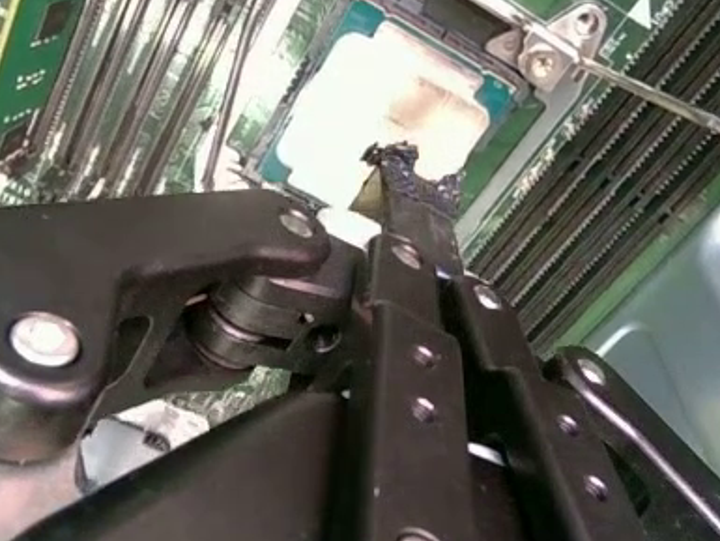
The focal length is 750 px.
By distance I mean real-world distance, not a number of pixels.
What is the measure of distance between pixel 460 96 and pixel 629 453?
9.9 cm

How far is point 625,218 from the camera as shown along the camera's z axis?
7.95 inches

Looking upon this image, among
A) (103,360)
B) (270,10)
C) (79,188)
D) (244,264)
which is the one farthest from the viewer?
(79,188)

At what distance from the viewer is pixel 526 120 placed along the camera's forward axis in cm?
18.9

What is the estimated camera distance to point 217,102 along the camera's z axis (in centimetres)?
18.7

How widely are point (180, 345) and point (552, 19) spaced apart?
120 mm

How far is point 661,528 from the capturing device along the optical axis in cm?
10.5

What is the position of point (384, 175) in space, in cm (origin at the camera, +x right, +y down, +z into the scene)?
(0.5, -2.1, 16.1)

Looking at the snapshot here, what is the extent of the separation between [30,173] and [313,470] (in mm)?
150

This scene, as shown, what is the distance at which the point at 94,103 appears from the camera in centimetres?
18.5

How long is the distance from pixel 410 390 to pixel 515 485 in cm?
1.9

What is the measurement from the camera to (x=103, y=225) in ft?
0.292

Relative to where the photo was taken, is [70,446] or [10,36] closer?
[70,446]

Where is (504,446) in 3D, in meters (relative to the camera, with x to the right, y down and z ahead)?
(0.018, 0.023, 0.096)

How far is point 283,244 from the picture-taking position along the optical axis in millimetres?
107

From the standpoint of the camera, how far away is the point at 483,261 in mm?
211

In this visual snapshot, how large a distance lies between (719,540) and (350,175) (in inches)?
4.75

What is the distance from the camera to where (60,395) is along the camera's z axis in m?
0.066

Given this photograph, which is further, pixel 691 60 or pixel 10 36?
pixel 691 60

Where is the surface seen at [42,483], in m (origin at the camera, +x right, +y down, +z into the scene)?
(-0.030, 0.020, 0.069)

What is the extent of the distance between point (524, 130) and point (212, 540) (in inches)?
5.93

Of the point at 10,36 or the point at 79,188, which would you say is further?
the point at 79,188

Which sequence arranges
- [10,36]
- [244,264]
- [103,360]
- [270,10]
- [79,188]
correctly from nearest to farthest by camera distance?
[103,360]
[244,264]
[10,36]
[270,10]
[79,188]
